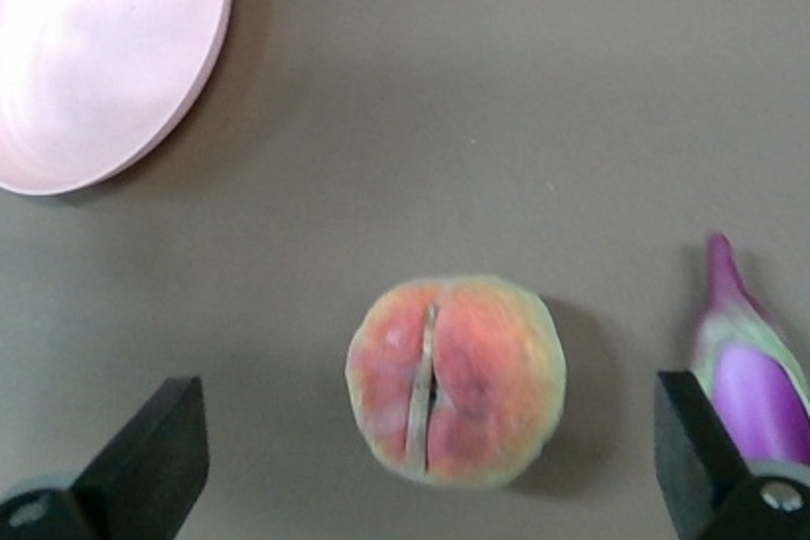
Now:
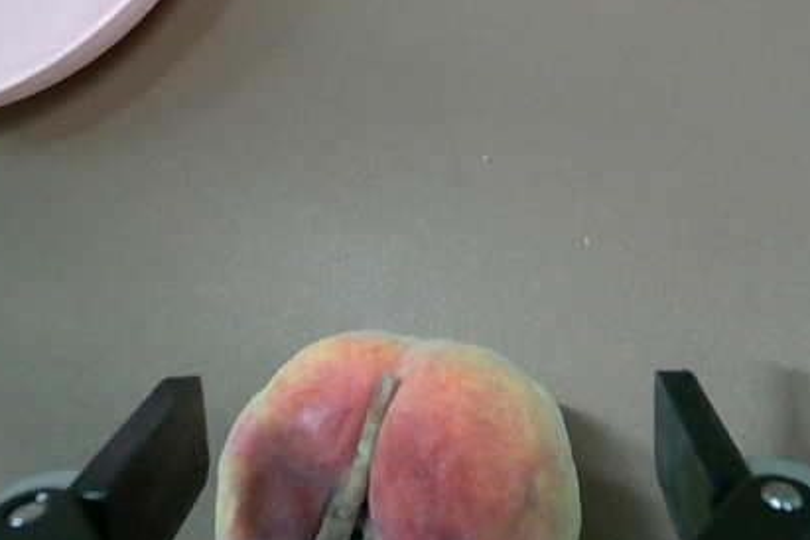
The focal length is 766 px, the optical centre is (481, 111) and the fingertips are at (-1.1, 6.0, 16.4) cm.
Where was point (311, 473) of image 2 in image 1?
[399, 367]
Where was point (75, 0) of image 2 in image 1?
[149, 76]
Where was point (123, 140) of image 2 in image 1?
[217, 175]
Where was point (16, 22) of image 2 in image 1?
[114, 101]
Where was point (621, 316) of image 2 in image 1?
[578, 231]
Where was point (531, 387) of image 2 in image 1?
[518, 294]
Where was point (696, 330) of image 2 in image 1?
[627, 231]
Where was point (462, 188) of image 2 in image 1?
[460, 164]
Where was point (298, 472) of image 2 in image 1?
[392, 368]
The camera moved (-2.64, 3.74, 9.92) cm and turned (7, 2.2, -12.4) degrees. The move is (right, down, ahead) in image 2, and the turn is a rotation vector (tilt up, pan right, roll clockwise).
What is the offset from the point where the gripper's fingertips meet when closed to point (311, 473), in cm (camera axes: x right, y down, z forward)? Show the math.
In image 1: (399, 367)
Lens distortion: small, but the point shifts too little to triangulate reliably
Estimated depth ≈ 15.6 cm
Right of the camera = (x − centre x) × depth / focal length = (311 − 481) × 15.6 / 766 = -3.5 cm
Down from the camera = (y − centre y) × depth / focal length = (473 − 111) × 15.6 / 766 = 7.4 cm
From the fingertips = (right, down, depth) − fingertips = (-3.5, 7.4, 15.6) − (-1.1, 6.0, 16.4) = (-2.4, 1.4, -0.8) cm
Between the fingers? maybe
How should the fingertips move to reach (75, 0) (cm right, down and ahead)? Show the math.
In image 1: (149, 76)
Lens distortion: small
Corrected for the turn = (149, 76) rotated by (-7, -2.2, 12.4) degrees = (120, 94)
Parallax in y = 94 − 0 = 94 px
Pixels from centre = 94 − 111 = -17 px
Depth = (focal length × move down − pixels from centre × move ahead) / parallax = (766 × 3.74 − (-17) × 9.92) / 94 = (2864.84 − (-168.64)) / 94 = 3033.48 / 94 = 32.3 cm
Right of the camera = (x − centre x) × depth / focal length = (75 − 481) × 32.3 / 766 = -17.1 cm
Down from the camera = (y − centre y) × depth / focal length = (0 − 111) × 32.3 / 766 = -4.7 cm
From the fingertips = (right, down, depth) − fingertips = (-17.1, -4.7, 32.3) − (-1.1, 6.0, 16.4) = (-16.0, -10.7, 15.9) cm
Between the fingers? no
